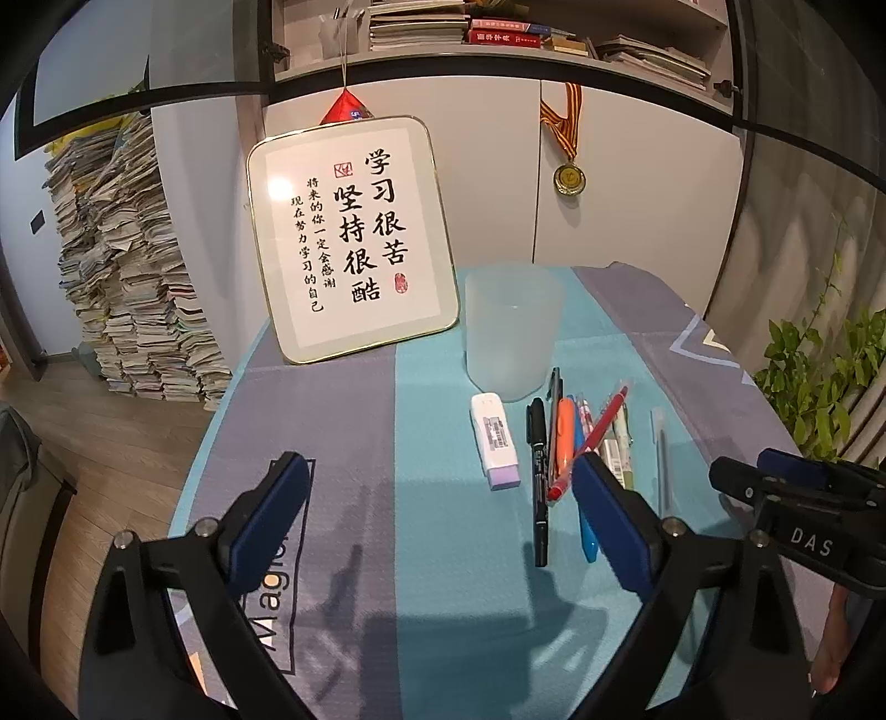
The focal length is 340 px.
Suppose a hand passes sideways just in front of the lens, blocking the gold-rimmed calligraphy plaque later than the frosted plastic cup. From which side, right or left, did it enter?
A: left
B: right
B: right
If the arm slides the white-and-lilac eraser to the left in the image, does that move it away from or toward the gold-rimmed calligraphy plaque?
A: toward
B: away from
A: toward
